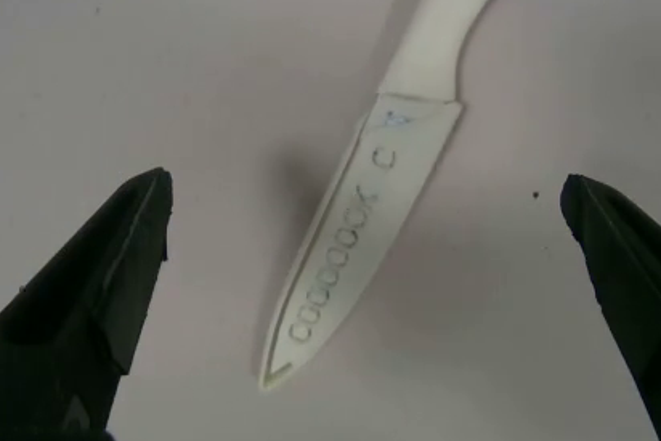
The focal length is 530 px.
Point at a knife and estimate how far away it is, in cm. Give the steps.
Location: (403, 130)
Edges: (355, 131), (432, 166)
Size in pixels = √((432 − 355)² + (166 − 131)²) = 85 px
Real size ≈ 2.9 cm
Distance = focal length × real size / size in pixels = 530 × 2.9 / 85 = 18.1 cm
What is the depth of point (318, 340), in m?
0.193
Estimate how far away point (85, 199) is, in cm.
19.6
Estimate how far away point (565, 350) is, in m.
0.186
